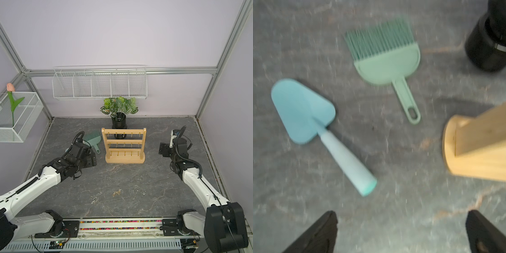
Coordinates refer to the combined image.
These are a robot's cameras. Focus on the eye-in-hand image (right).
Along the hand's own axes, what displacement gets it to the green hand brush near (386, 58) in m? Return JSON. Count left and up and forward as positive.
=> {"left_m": 0.021, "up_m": 0.078, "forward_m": 0.234}
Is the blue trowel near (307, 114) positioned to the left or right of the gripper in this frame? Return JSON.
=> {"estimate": "left"}
